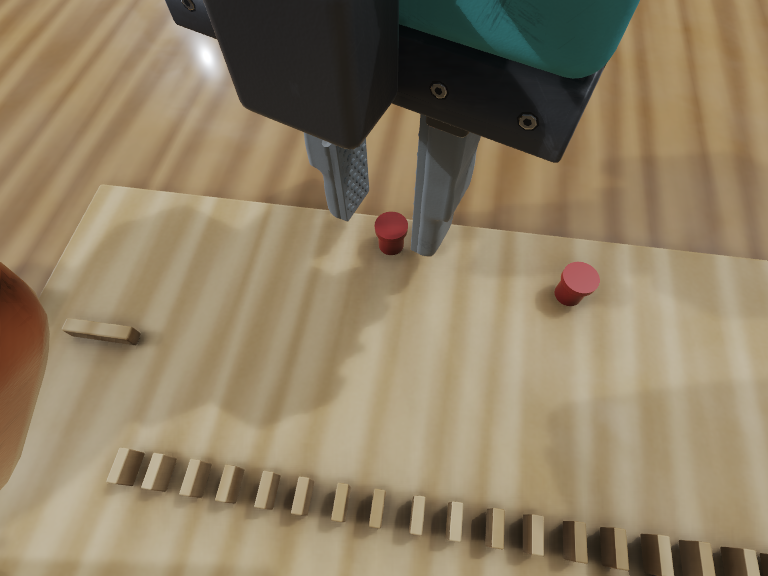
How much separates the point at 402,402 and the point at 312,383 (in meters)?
0.038

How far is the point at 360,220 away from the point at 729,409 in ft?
0.574

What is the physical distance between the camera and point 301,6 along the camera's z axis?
0.073m

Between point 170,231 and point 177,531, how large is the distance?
13.3 cm

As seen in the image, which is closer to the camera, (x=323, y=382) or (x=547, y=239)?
(x=323, y=382)

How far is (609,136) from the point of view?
258mm

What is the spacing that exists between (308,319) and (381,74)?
12.6cm

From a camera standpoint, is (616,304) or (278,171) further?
(278,171)

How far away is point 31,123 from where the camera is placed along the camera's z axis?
26.8 cm

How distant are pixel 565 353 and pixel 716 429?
0.201 ft

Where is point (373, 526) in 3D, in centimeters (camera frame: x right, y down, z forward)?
(-0.4, 8.0, 15.3)

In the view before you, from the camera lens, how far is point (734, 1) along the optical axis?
313 millimetres

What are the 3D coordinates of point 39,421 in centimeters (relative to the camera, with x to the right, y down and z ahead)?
(-13.8, 5.3, 18.2)

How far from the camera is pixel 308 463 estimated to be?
17.3 cm

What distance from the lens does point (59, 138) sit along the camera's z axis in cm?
26.3

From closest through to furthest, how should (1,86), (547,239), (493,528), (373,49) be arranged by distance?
(373,49)
(493,528)
(547,239)
(1,86)

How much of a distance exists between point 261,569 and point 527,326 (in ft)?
0.454

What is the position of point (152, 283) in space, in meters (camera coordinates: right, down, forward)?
(-0.107, -0.002, 0.209)

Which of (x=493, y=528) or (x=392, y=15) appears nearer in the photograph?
(x=392, y=15)

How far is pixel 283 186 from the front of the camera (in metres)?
0.244

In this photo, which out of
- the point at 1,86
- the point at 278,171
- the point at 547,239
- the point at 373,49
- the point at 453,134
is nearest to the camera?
the point at 373,49

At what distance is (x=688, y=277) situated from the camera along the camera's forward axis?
0.680 ft

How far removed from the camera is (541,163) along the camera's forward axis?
24.9 centimetres
